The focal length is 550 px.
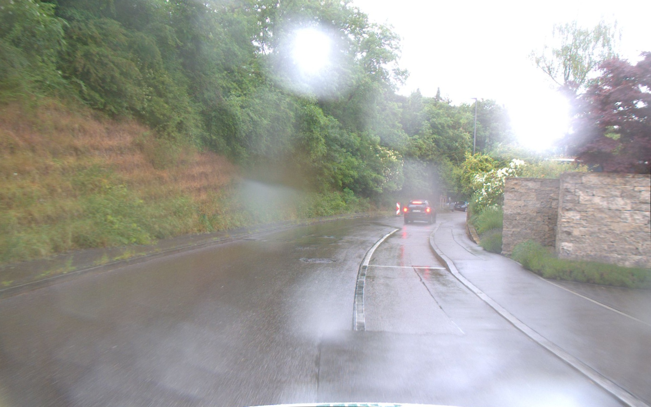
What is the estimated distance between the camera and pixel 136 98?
1844 centimetres

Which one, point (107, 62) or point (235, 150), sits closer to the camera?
point (107, 62)

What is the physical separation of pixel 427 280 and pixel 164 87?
14070 millimetres

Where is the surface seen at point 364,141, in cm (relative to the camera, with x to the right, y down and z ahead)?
(323, -535, 5240)

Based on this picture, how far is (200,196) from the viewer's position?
22.2 m

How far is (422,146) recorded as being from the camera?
67350 millimetres

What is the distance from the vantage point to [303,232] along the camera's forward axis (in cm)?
3515

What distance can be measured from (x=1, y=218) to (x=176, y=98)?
11676 mm

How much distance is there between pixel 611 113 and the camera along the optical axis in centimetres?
1079

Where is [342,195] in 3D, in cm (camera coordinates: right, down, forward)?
(94, -36, 4501)

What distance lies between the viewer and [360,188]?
4775 cm

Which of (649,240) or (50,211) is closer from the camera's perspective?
(649,240)

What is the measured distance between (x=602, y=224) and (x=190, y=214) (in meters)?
13.5

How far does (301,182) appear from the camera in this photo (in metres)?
37.8

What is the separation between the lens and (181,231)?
61.7 ft

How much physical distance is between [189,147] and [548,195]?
13.1 metres

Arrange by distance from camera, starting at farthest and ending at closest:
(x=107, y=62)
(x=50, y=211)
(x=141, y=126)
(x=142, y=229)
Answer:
(x=141, y=126) → (x=107, y=62) → (x=142, y=229) → (x=50, y=211)

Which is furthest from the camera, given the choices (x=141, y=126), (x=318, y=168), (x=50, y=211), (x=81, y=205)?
(x=318, y=168)

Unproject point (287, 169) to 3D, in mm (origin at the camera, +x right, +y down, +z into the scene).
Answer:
(-2813, -1935, 35709)

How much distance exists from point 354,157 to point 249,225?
2311cm

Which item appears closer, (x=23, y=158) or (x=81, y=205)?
(x=23, y=158)

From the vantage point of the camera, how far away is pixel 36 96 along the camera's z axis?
48.0 feet

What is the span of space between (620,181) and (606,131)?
8.18 ft
